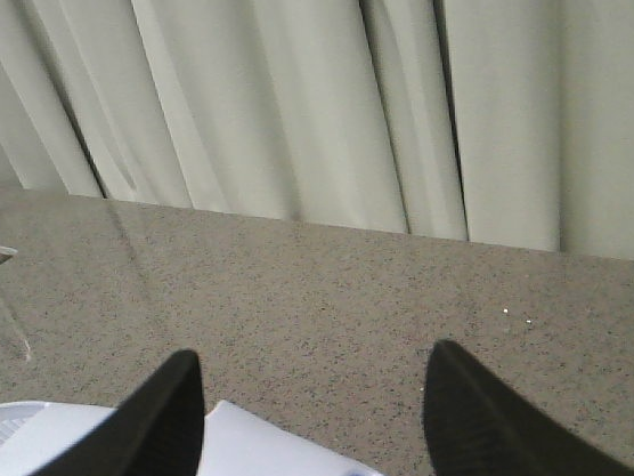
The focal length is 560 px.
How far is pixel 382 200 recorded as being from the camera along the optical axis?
674 millimetres

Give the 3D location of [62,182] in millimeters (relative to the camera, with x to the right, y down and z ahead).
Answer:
(-491, -108, 1080)

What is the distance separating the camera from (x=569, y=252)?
599 millimetres

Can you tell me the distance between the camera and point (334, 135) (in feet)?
2.169

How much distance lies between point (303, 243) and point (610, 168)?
35.5cm

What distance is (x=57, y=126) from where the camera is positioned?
0.981 m

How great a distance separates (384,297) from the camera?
1.900 feet

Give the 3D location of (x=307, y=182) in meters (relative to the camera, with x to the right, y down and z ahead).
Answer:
(-0.013, -0.075, 0.742)

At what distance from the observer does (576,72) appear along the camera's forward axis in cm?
50.5

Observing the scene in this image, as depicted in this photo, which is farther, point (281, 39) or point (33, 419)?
point (281, 39)

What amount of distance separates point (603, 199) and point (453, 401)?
20.76 inches

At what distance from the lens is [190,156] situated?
0.815 meters

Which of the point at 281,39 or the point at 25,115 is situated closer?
the point at 281,39

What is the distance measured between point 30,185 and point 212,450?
1.060 meters

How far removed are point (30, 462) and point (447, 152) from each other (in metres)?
0.465

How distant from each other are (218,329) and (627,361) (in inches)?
14.99

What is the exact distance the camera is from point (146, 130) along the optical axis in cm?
84.2

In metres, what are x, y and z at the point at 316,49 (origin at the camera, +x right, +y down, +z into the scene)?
(-0.001, -0.204, 0.606)

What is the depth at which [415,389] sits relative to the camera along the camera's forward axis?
463mm

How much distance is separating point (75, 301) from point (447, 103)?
1.677 feet

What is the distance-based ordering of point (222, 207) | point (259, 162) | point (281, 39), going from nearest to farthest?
point (281, 39) → point (259, 162) → point (222, 207)

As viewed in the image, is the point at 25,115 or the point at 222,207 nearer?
the point at 222,207

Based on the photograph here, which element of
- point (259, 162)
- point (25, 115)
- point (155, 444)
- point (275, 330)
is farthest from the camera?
point (25, 115)
